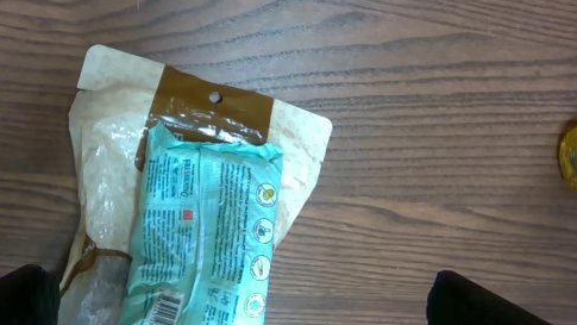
**Question:** Which way along the left-right axis of the frame is the hand from the barcode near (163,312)?
(A) left
(B) right
**Answer:** (B) right

**Question:** in the photo, which way should the gripper shift sideways to get in line with the teal packet?
(A) right
(B) left
**Answer:** (B) left

**Question:** Would a 2 inches forward shift leave the gripper's fingertips beyond the teal packet?
(A) No
(B) Yes
**Answer:** (A) No

